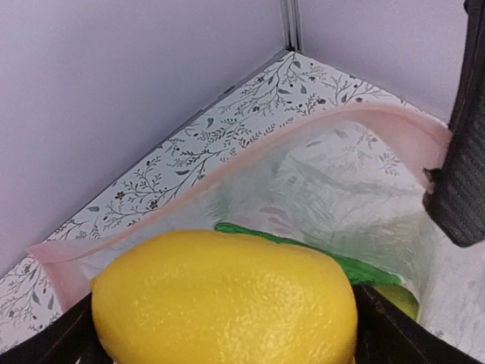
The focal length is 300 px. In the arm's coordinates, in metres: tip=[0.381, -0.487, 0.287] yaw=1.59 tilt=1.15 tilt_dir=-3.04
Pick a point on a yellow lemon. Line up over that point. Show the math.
Yellow lemon: at (194, 298)
Where the gripper would land: (234, 303)
Error right in the picture: about -0.002 m
Error up in the picture: about -0.007 m
Picture right, in the arm's axes = (cos(yaw), sin(yaw)) = (cos(1.59), sin(1.59)) = (-0.019, 1.000)
Picture up, in the arm's axes = (-sin(yaw), cos(yaw)) = (-1.000, -0.019)
Move = error right * picture right + error up * picture up = -0.002 * (-0.019, 1.000) + (-0.007) * (-1.000, -0.019) = (0.007, -0.002) m
Goal = tip + move = (0.381, -0.487) + (0.007, -0.002) = (0.388, -0.489) m
Distance to move = sqrt(0.007^2 + (-0.002)^2) = 0.007 m
Lined up already (within 0.02 m)? 0.007 < 0.02, so yes
